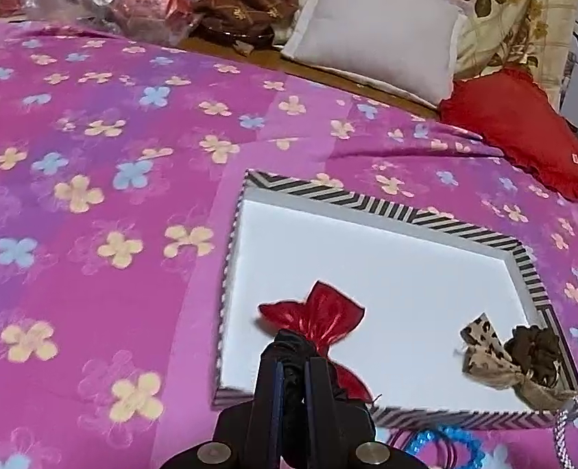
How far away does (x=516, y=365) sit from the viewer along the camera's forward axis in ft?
1.04

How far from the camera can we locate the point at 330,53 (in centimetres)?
86.6

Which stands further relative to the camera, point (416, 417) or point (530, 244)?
point (530, 244)

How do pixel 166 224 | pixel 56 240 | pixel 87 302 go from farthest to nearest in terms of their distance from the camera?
pixel 166 224, pixel 56 240, pixel 87 302

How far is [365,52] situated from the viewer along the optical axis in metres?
0.86

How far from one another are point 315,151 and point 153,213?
218mm

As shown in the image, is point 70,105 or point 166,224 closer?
point 166,224

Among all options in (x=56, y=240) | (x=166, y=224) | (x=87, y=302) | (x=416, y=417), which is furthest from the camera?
(x=166, y=224)

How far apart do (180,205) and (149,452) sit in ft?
0.76

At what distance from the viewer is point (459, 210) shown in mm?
525

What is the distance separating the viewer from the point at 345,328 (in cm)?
30.6

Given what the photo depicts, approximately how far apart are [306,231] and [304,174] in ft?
0.32

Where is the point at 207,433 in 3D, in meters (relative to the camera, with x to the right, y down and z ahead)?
(-0.052, 0.125, 0.241)

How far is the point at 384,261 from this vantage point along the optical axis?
1.321ft

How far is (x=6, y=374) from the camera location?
0.22 metres

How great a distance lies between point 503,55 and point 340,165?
770 mm

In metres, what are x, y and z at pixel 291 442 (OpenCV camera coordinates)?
(0.001, 0.057, 0.105)

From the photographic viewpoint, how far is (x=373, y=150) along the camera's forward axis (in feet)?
1.80

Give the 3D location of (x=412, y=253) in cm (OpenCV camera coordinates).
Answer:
(12.8, 1.9, 42.4)

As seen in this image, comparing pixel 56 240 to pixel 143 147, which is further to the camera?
pixel 143 147

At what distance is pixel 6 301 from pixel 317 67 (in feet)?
2.60

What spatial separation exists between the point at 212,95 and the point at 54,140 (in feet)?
0.78

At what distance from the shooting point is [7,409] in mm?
209
